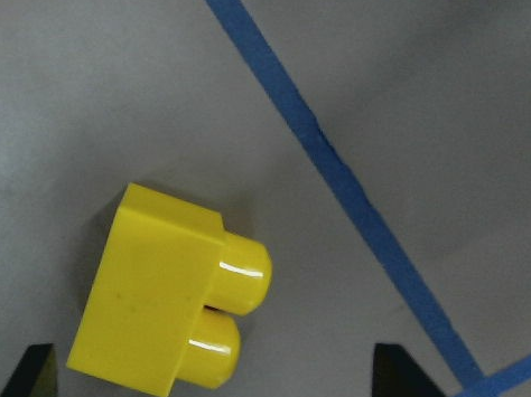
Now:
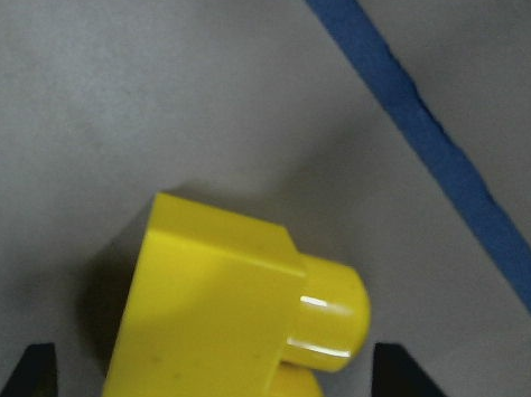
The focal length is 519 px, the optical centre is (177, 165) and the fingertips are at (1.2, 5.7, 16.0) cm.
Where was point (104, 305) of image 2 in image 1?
[87, 260]
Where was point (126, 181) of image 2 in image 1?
[108, 173]
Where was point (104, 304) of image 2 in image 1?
[87, 259]
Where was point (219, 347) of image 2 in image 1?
[163, 290]
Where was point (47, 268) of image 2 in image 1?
[46, 232]
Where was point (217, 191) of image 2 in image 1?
[174, 186]
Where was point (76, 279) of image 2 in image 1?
[68, 240]
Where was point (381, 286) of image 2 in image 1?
[287, 261]
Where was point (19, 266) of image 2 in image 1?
[25, 229]
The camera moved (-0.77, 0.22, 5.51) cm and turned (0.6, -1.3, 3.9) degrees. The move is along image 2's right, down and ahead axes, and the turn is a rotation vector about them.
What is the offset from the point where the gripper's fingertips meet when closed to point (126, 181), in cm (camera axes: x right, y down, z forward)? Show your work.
In image 1: (108, 173)
Lens distortion: small
Corrected for the turn = (108, 173) rotated by (-0.6, 1.3, -3.9) degrees = (121, 183)
Disparity in x = 121 − 126 = -5 px, too small to triangulate
Depth ≈ 14.2 cm
Right of the camera = (x − centre x) × depth / focal length = (126 − 177) × 14.2 / 519 = -1.4 cm
Down from the camera = (y − centre y) × depth / focal length = (181 − 165) × 14.2 / 519 = 0.4 cm
From the fingertips = (right, down, depth) − fingertips = (-1.4, 0.4, 14.2) − (1.2, 5.7, 16.0) = (-2.6, -5.3, -1.8) cm
Between the fingers? no
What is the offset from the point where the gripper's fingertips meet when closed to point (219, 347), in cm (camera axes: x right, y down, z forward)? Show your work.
In image 1: (163, 290)
Lens distortion: small
Corrected for the turn = (163, 290) rotated by (-0.6, 1.3, -3.9) degrees = (183, 296)
Disparity in y = 296 − 347 = -51 px
Pixels from centre = 296 − 165 = 131 px
Depth = (focal length × move down − pixels from centre × move ahead) / disparity = (519 × 0.22 − 131 × 5.51) / (-51) = (114.18 − 721.81) / (-51) = -607.63 / (-51) = 11.9 cm
Right of the camera = (x − centre x) × depth / focal length = (219 − 177) × 11.9 / 519 = 1.0 cm
Down from the camera = (y − centre y) × depth / focal length = (347 − 165) × 11.9 / 519 = 4.2 cm
From the fingertips = (right, down, depth) − fingertips = (1.0, 4.2, 11.9) − (1.2, 5.7, 16.0) = (-0.2, -1.5, -4.1) cm
Between the fingers? no
